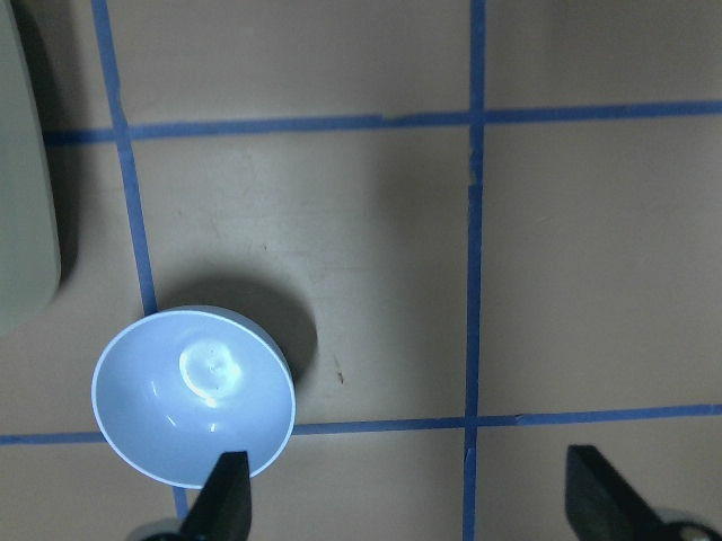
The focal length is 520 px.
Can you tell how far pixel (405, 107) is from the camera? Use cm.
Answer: Maybe 35.3cm.
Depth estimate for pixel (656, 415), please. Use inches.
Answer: Roughly 16.7in.
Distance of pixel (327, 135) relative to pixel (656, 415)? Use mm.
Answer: The distance is about 344mm.
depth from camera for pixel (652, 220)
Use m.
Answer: That's 0.378m.
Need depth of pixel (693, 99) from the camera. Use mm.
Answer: Pixel (693, 99) sits about 355mm away.
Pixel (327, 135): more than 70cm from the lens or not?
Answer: No
